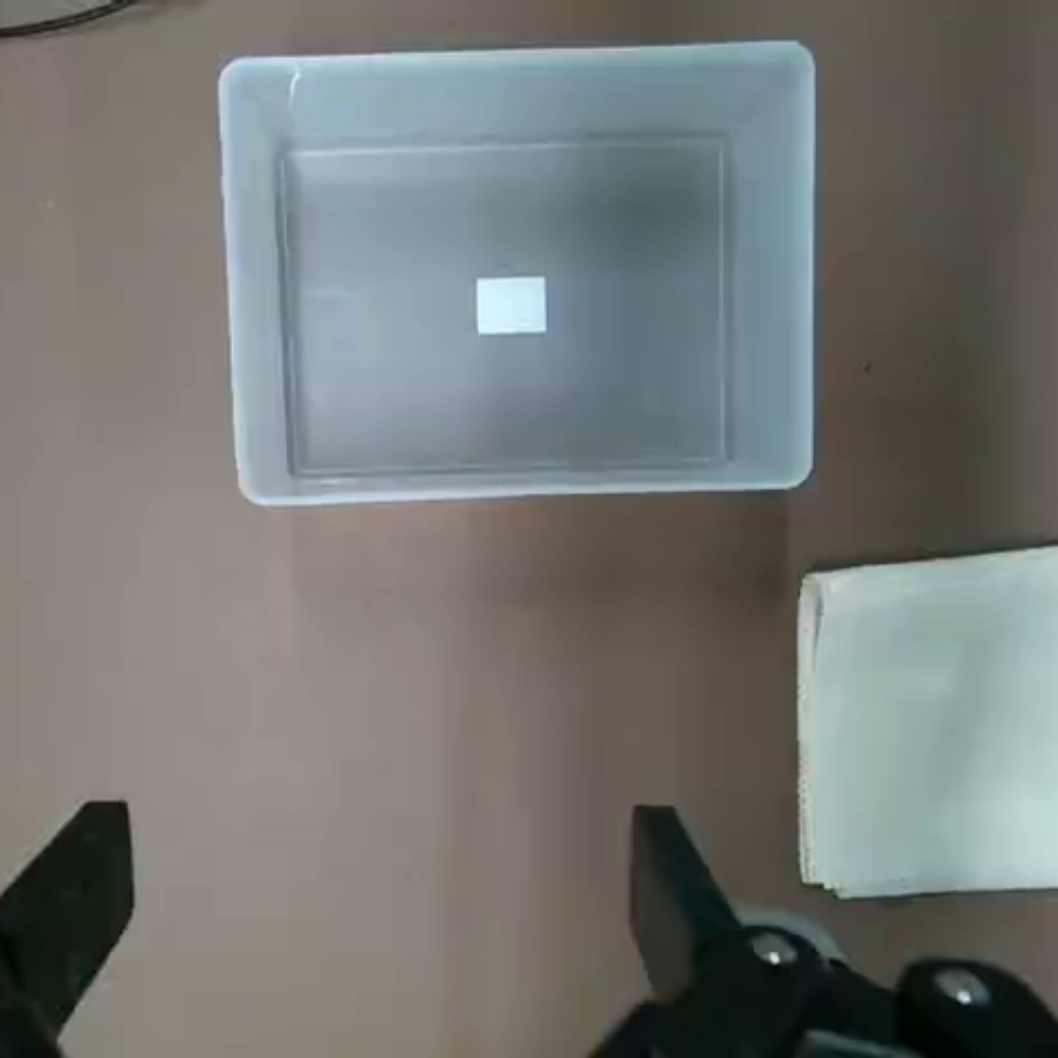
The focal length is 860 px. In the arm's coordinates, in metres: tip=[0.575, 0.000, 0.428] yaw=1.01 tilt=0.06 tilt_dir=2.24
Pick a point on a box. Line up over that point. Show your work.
Box: at (254, 285)
Going straight down, the gripper lands at: (417, 572)
Gap right in the picture ~ -0.096 m
Gap up in the picture ~ 0.179 m
Picture right, in the arm's axes = (cos(yaw), sin(yaw)) = (cos(1.01), sin(1.01)) = (0.532, 0.847)
Picture up, in the arm's axes = (-sin(yaw), cos(yaw)) = (-0.847, 0.532)
Move = gap right * picture right + gap up * picture up = -0.096 * (0.532, 0.847) + 0.179 * (-0.847, 0.532) = (-0.203, 0.014) m
New position = tip + move = (0.575, 0.000) + (-0.203, 0.014) = (0.372, 0.014) m
Distance to move = sqrt((-0.203)**2 + 0.014**2) = 0.203 m
Lined up before the move (within 0.02 m)? 0.203 >= 0.02, so no
